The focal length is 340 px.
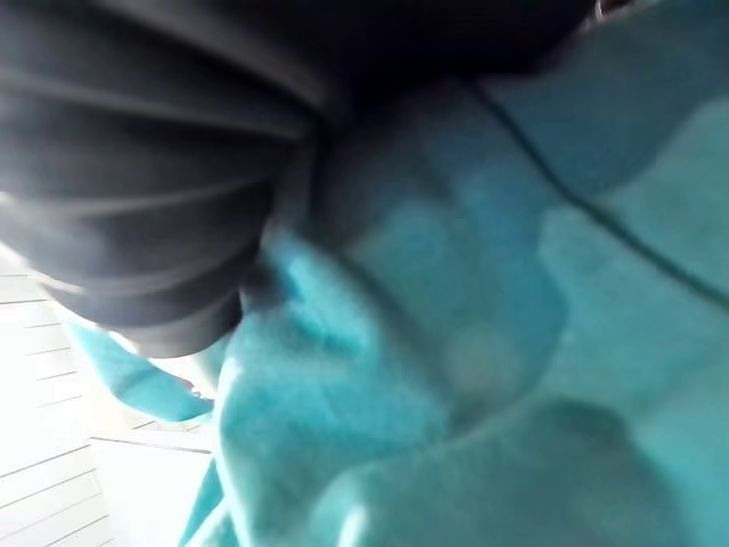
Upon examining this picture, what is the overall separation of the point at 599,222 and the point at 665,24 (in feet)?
0.22

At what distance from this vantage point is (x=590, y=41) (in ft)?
0.24

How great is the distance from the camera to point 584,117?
0.07 metres

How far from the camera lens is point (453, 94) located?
74 mm

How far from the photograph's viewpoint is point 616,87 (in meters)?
0.07

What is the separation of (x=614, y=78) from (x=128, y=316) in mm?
115

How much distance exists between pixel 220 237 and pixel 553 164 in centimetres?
6.9

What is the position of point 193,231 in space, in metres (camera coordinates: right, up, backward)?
(-0.027, 0.009, -0.057)

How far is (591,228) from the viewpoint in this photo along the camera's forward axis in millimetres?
63

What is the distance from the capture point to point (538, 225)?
2.86 inches

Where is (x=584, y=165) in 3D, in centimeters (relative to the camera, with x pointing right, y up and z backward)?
(4.5, 2.4, -6.8)

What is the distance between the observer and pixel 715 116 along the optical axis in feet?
0.26

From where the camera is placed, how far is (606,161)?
2.60 inches

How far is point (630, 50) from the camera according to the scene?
7.9cm

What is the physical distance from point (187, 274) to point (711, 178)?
10.4cm

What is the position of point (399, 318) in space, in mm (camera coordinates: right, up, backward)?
(8, -6, -62)

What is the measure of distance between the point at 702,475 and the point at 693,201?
4.8cm
